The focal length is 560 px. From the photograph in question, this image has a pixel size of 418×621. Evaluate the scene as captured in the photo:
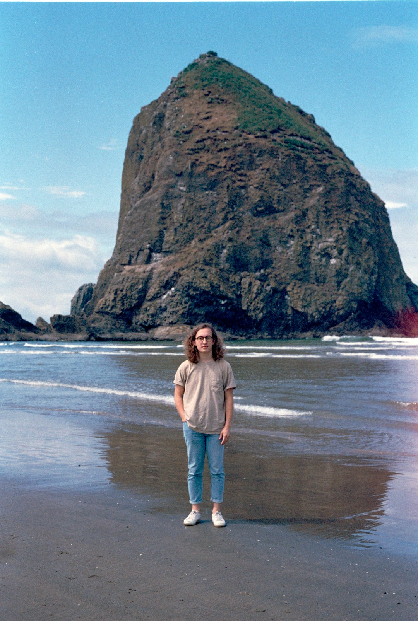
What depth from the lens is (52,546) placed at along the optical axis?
4035mm

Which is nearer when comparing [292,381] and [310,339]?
[292,381]

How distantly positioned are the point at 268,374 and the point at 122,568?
59.8 ft

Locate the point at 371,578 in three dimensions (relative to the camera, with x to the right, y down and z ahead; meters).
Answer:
(1.03, 1.71, 3.56)

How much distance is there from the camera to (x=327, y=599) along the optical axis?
3232 mm

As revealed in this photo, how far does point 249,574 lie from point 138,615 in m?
0.85

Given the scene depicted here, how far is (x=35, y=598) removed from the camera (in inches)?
125

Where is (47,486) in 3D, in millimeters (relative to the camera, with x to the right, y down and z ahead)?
(-1707, 1863, 5918)

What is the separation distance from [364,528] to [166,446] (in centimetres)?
450

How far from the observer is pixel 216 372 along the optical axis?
483 centimetres

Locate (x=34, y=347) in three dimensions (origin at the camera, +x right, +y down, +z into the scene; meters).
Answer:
(-19.16, 4.06, 61.53)

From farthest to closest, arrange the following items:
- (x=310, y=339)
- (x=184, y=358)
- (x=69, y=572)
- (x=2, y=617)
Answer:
1. (x=310, y=339)
2. (x=184, y=358)
3. (x=69, y=572)
4. (x=2, y=617)

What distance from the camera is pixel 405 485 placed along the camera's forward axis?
632cm

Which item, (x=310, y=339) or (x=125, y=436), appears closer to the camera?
(x=125, y=436)

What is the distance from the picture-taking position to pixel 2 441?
870 centimetres

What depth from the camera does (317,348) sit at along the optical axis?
47312mm

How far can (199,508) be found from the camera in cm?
488

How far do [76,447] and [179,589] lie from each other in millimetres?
5400

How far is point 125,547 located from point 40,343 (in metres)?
71.0

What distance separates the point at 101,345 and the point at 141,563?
2502 inches

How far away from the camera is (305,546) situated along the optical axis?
4188 mm

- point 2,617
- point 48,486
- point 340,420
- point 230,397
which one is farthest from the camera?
point 340,420

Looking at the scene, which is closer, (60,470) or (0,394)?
(60,470)
